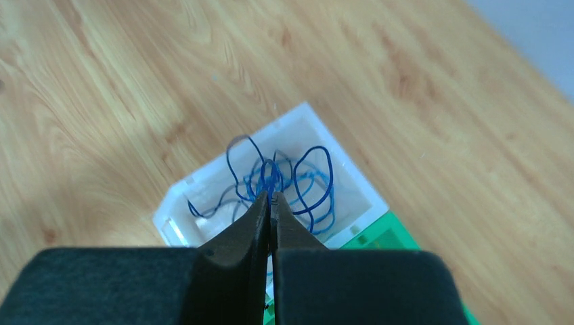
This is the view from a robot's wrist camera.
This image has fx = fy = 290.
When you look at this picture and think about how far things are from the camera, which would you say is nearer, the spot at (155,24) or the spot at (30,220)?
spot at (30,220)
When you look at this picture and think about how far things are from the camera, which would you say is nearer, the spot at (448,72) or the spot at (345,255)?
spot at (345,255)
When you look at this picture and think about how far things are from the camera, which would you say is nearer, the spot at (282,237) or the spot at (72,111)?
spot at (282,237)
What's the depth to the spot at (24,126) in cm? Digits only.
33.5
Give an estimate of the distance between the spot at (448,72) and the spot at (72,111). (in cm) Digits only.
46.4
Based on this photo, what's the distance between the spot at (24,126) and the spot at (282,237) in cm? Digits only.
39.6
